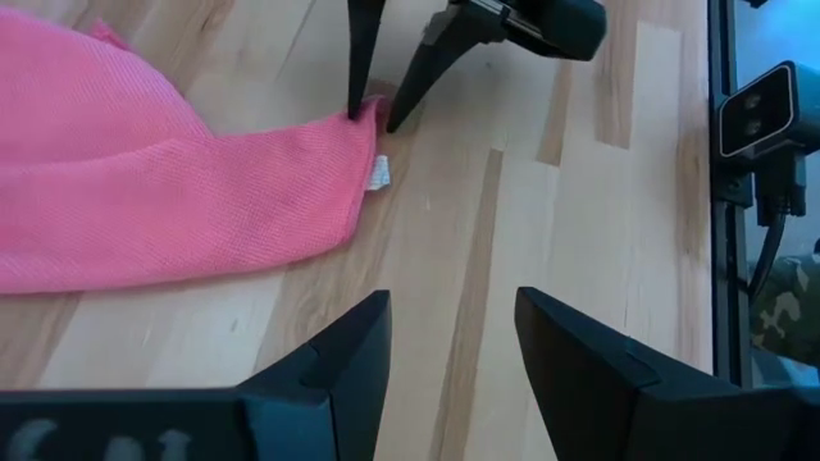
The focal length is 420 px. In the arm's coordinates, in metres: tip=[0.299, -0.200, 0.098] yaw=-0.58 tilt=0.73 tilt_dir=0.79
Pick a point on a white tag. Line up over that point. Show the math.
White tag: pixel (381, 173)
Going straight down, the gripper lands at: (400, 346)
Offset right in the image: about -0.013 m
Offset up in the image: about 0.091 m
Image right, in the arm's axes = (cos(yaw), sin(yaw)) = (cos(-0.58), sin(-0.58)) = (0.836, -0.548)
Image up, in the arm's axes = (-sin(yaw), cos(yaw)) = (0.548, 0.836)
Move = offset right * image right + offset up * image up = -0.013 * (0.836, -0.548) + 0.091 * (0.548, 0.836) = (0.039, 0.083) m
Target = tip + move = (0.299, -0.200) + (0.039, 0.083) = (0.338, -0.117) m
Length of the move = sqrt(0.039^2 + 0.083^2) = 0.092 m
Already lined up (within 0.02 m)? 0.092 >= 0.02, so no
